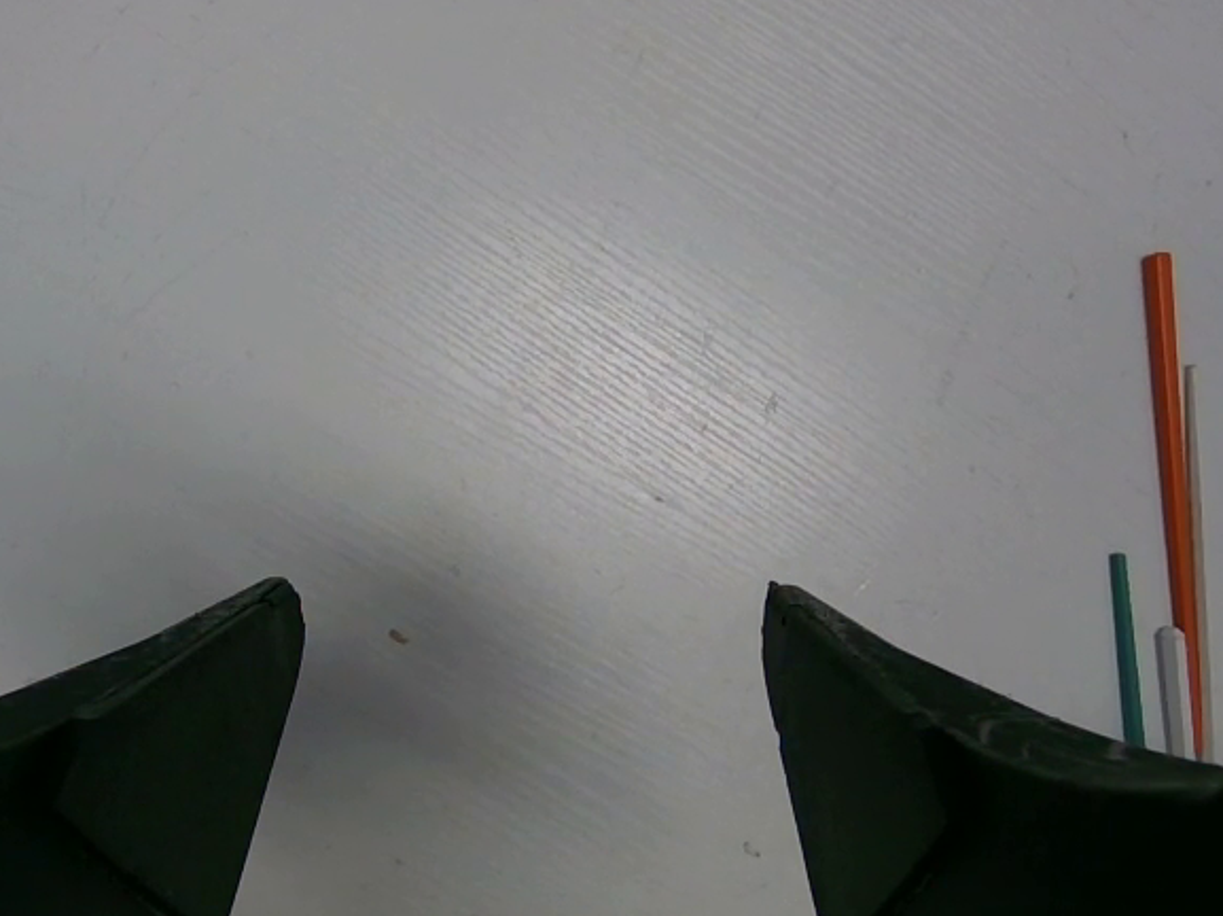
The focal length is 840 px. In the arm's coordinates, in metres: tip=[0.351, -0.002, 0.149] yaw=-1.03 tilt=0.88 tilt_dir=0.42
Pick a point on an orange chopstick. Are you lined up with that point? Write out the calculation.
Orange chopstick: at (1168, 459)
Going straight down, the gripper lands at: (488, 549)
Gap right in the image ≈ 0.251 m
Gap up in the image ≈ 0.031 m
Image right, in the arm's axes = (cos(yaw), sin(yaw)) = (cos(-1.03), sin(-1.03)) = (0.515, -0.857)
Image up, in the arm's axes = (-sin(yaw), cos(yaw)) = (0.857, 0.515)
Move = gap right · image right + gap up · image up = 0.251 · (0.515, -0.857) + 0.031 · (0.857, 0.515) = (0.156, -0.199) m
New position = tip + move = (0.351, -0.002) + (0.156, -0.199) = (0.507, -0.201) m
Distance to move = √(0.156² + (-0.199)²) = 0.253 m
Lined up (within 0.02 m)? 0.253 ≥ 0.02, so no
